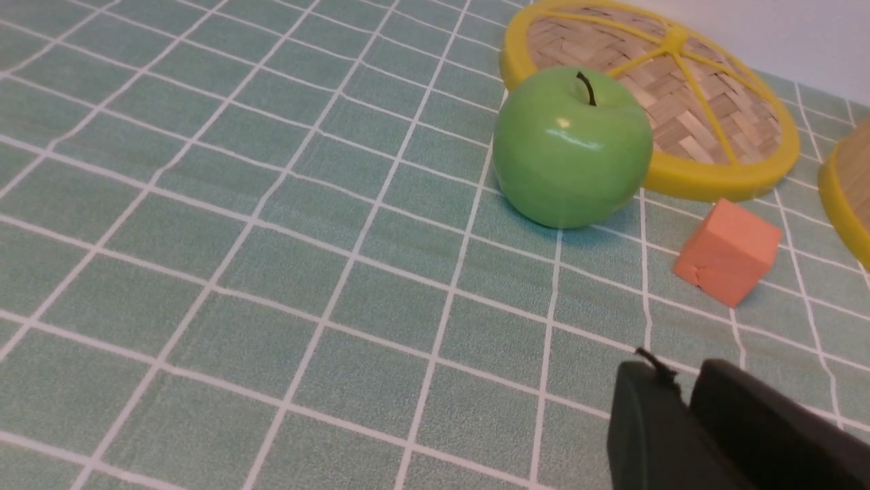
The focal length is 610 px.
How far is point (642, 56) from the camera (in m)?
0.42
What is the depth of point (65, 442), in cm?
19.8
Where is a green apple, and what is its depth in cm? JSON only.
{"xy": [572, 140], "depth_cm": 28.4}
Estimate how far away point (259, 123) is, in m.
0.33
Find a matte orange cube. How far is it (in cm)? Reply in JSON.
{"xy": [726, 257], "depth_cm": 30.8}
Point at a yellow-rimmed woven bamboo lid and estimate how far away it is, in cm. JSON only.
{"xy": [720, 118], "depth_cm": 40.5}
